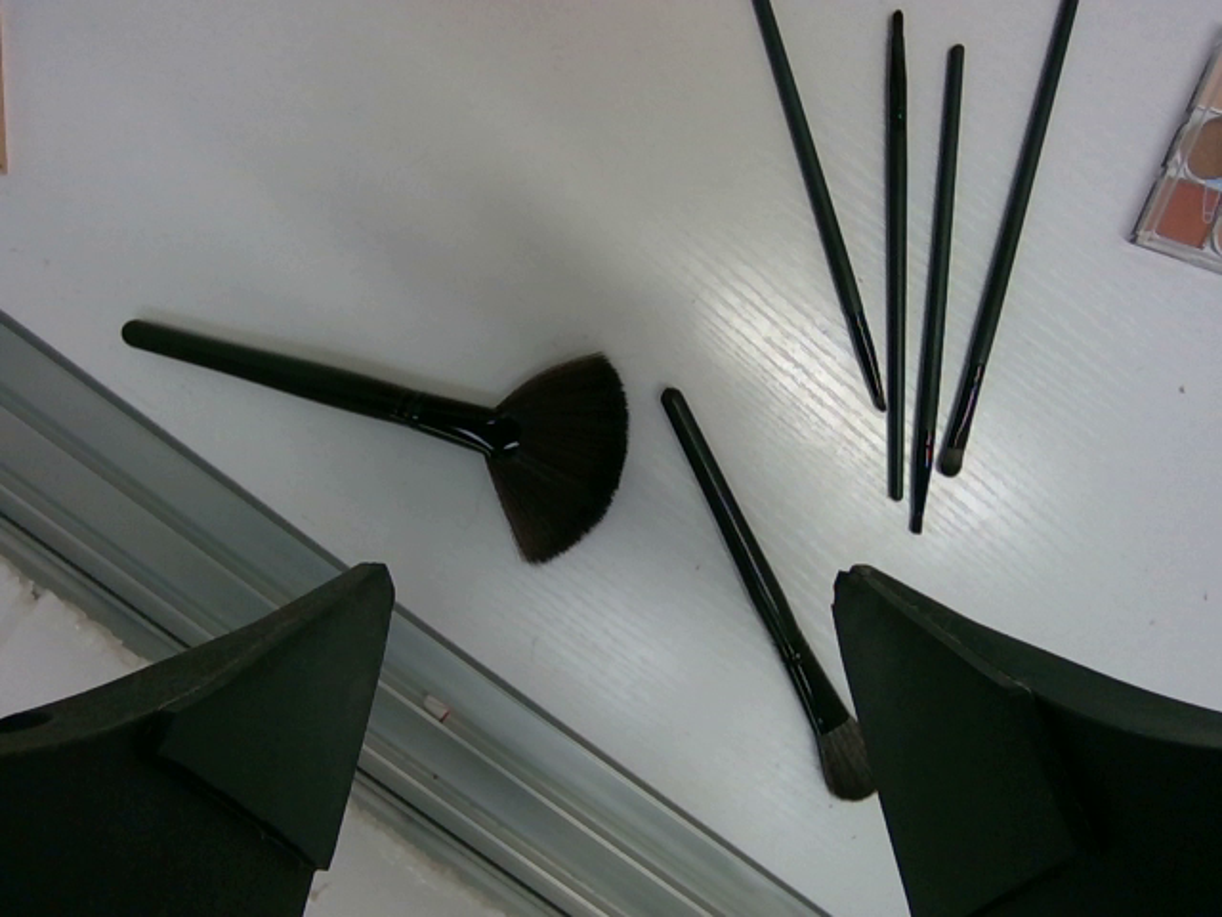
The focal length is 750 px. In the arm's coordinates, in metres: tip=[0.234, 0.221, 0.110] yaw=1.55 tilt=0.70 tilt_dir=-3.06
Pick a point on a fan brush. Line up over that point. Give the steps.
Fan brush: pixel (554, 455)
Where the gripper would land: (642, 471)
Error right in the image ~ -0.031 m
Error up in the image ~ 0.006 m
Image right, in the arm's axes = (cos(yaw), sin(yaw)) = (cos(1.55), sin(1.55)) = (0.021, 1.000)
Image up, in the arm's axes = (-sin(yaw), cos(yaw)) = (-1.000, 0.021)
Move = error right * image right + error up * image up = -0.031 * (0.021, 1.000) + 0.006 * (-1.000, 0.021) = (-0.007, -0.031) m
New position = tip + move = (0.234, 0.221) + (-0.007, -0.031) = (0.227, 0.190) m
Distance to move = sqrt((-0.007)**2 + (-0.031)**2) = 0.032 m
Lined up before the move (within 0.02 m)? 0.032 >= 0.02, so no
